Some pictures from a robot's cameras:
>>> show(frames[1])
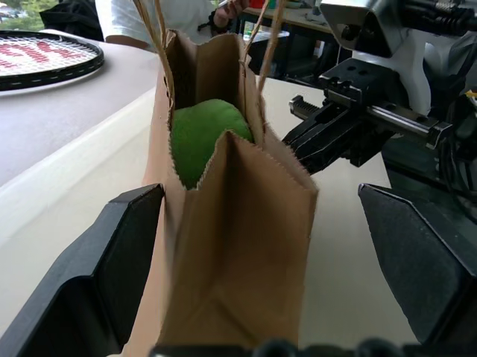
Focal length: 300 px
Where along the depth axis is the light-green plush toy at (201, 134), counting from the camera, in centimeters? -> 11.2 cm
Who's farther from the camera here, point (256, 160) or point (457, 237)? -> Point (256, 160)
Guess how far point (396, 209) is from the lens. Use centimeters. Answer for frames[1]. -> 8.1 cm
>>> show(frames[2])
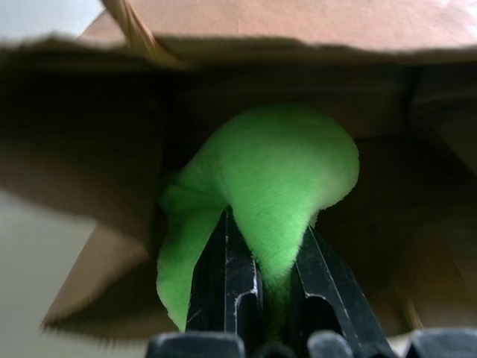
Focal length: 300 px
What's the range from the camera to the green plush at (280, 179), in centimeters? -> 7.2 cm
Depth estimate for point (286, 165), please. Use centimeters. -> 7.3 cm
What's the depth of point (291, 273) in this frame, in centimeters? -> 6.6 cm
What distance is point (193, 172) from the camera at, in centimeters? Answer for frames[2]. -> 10.0 cm
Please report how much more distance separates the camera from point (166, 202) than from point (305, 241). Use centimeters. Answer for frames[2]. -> 3.6 cm
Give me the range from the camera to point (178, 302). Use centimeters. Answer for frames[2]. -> 8.6 cm
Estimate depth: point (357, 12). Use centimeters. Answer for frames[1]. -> 16.5 cm
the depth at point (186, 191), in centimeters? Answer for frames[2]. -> 10.2 cm
